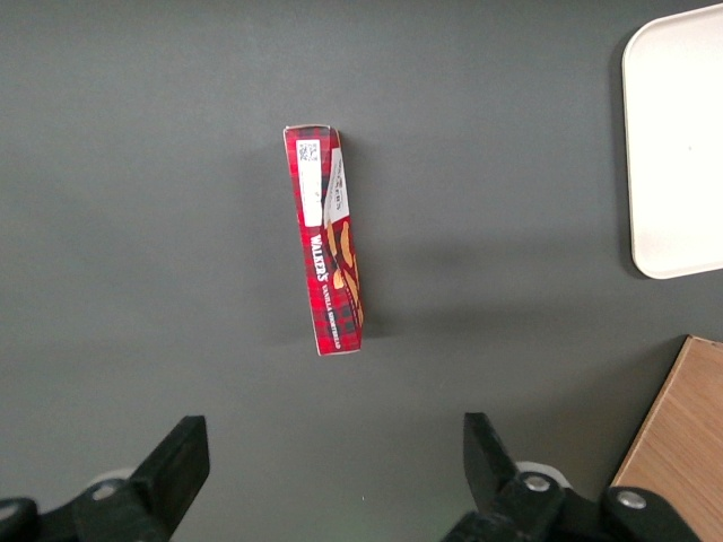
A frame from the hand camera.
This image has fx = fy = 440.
Are the camera and the wooden drawer cabinet seen at (678, 453) separated by more than 40 inches? Return a boolean.
=> False
Depth reading at the point at (177, 43)?
=> 17.3 inches
If you stretched a string from the point at (586, 165) straight to the tray seen at (678, 148), how long would it be?
=> 3.6 inches
